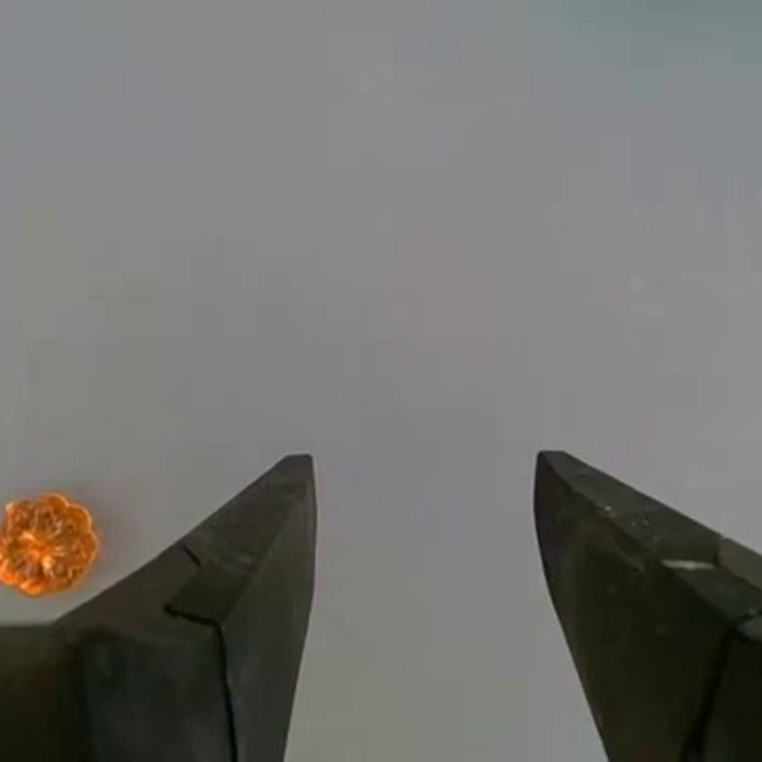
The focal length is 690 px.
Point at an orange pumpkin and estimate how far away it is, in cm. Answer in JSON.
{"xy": [45, 542], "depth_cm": 16.0}
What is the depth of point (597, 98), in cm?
18.2
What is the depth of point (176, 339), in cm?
16.8
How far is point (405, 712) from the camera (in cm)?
17.8
